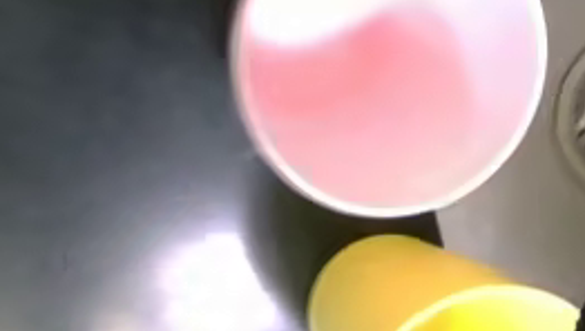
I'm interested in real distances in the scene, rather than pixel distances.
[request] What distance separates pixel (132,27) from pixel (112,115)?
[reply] 3.2 cm.
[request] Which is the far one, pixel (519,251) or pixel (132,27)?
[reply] Pixel (519,251).
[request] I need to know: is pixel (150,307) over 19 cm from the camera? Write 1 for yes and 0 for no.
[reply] 1
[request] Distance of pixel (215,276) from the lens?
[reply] 27.1 cm.
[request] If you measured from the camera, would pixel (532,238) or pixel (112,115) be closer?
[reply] Pixel (112,115).
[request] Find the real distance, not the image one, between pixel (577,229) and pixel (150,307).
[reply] 17.0 cm.
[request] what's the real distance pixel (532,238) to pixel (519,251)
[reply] 0.9 cm.
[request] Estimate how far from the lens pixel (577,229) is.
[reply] 30.5 cm.
